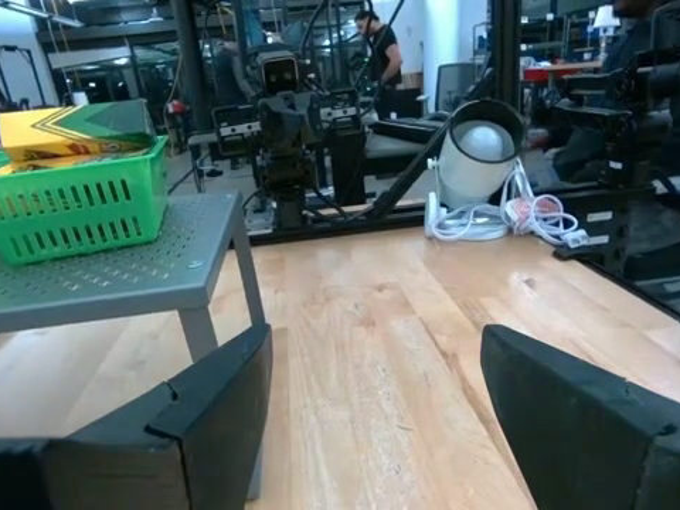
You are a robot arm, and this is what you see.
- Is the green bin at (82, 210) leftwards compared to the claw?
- yep
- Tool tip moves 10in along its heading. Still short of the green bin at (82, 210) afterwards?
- nope
